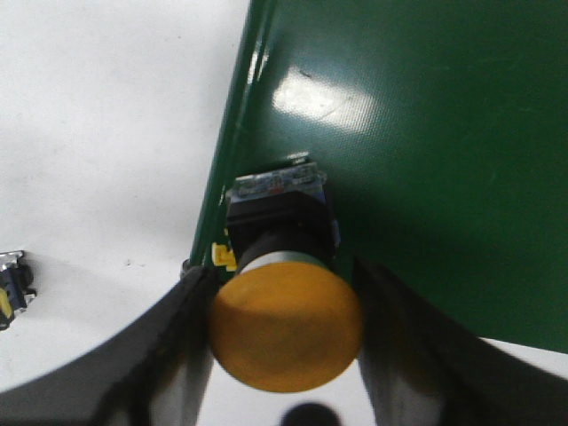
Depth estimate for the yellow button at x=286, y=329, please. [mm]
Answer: 101 millimetres.
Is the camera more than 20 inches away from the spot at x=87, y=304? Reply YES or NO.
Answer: NO.
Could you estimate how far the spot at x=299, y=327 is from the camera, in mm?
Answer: 101 millimetres.
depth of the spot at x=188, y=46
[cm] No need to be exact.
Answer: 22 centimetres.
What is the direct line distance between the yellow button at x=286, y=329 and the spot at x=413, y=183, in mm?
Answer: 101 millimetres.
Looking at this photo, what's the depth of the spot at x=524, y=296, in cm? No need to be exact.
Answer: 20 centimetres.
